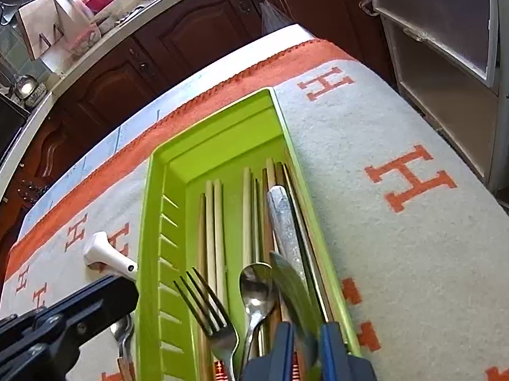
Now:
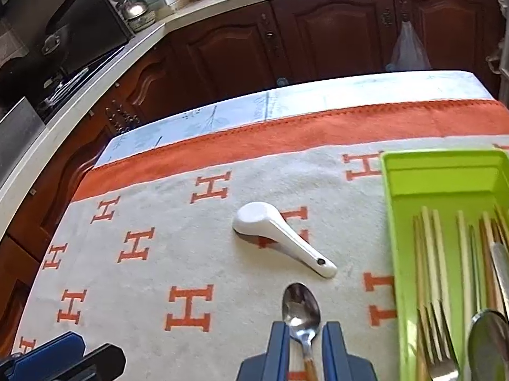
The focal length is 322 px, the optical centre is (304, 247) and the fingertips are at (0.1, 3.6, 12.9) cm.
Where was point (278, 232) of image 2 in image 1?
[102, 254]
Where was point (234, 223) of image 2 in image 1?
[84, 258]
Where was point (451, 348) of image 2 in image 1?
[225, 315]
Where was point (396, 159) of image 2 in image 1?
[169, 149]
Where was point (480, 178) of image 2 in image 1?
[266, 125]
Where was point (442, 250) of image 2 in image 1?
[219, 217]
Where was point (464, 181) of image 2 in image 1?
[251, 135]
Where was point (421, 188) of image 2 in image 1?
[208, 163]
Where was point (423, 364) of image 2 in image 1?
[203, 339]
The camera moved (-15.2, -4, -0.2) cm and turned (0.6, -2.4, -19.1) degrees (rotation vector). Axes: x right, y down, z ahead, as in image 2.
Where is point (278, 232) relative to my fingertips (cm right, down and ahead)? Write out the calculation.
In image 1: (102, 254)
Lens distortion: too large to triangulate
Depth by eye ≈ 27.4 cm
Right of the camera = (x − centre x) × depth ÷ focal length = (278 − 304) × 27.4 ÷ 322 = -2.2 cm
Down from the camera = (y − centre y) × depth ÷ focal length = (232 − 247) × 27.4 ÷ 322 = -1.3 cm
From the fingertips = (right, down, depth) − fingertips = (-2.2, -1.3, 27.4) − (0.1, 3.6, 12.9) = (-2.3, -4.9, 14.5) cm
Would the fingertips close on that exact spot? no
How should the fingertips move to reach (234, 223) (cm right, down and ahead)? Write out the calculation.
In image 1: (84, 258)
Lens distortion: too large to triangulate
Depth by eye ≈ 30.0 cm
Right of the camera ≈ -6.7 cm
Down from the camera ≈ -2.3 cm
From the fingertips = (right, down, depth) − fingertips = (-6.7, -2.3, 30.0) − (0.1, 3.6, 12.9) = (-6.8, -5.9, 17.1) cm
Would the fingertips close on that exact spot? no
